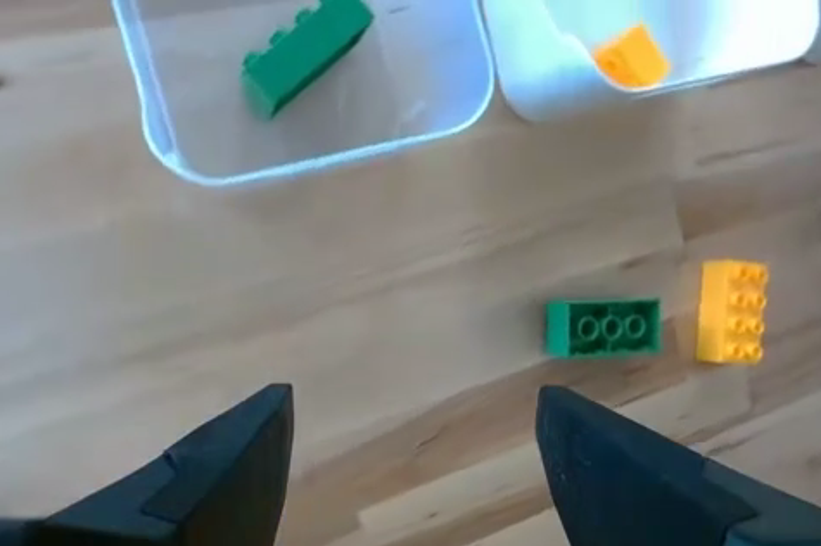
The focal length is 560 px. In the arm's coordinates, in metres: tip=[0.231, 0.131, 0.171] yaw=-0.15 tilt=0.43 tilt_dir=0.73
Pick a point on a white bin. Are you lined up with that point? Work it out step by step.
White bin: pixel (407, 92)
Spot straight below the gripper: (292, 346)
Offset right in the picture ≈ 0.062 m
Offset up in the picture ≈ 0.136 m
Picture right, in the arm's axes = (cos(yaw), sin(yaw)) = (cos(-0.15), sin(-0.15)) = (0.989, -0.149)
Picture up, in the arm's axes = (-sin(yaw), cos(yaw)) = (0.149, 0.989)
Move = offset right × picture right + offset up × picture up = 0.062 × (0.989, -0.149) + 0.136 × (0.149, 0.989) = (0.082, 0.125) m
New position = tip + move = (0.231, 0.131) + (0.082, 0.125) = (0.313, 0.256) m
Length of the move = √(0.082² + 0.125²) = 0.149 m
Lined up (within 0.02 m)? 0.149 ≥ 0.02, so no
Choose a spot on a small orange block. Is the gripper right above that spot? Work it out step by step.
Small orange block: pixel (737, 279)
Spot straight below the gripper: (292, 346)
Offset right in the picture ≈ 0.275 m
Offset up in the picture ≈ 0.036 m
Picture right, in the arm's axes = (cos(yaw), sin(yaw)) = (cos(-0.15), sin(-0.15)) = (0.989, -0.149)
Picture up, in the arm's axes = (-sin(yaw), cos(yaw)) = (0.149, 0.989)
Move = offset right × picture right + offset up × picture up = 0.275 × (0.989, -0.149) + 0.036 × (0.149, 0.989) = (0.277, -0.005) m
New position = tip + move = (0.231, 0.131) + (0.277, -0.005) = (0.508, 0.126) m
Length of the move = √(0.277² + (-0.005)²) = 0.277 m
Lined up (within 0.02 m)? 0.277 ≥ 0.02, so no
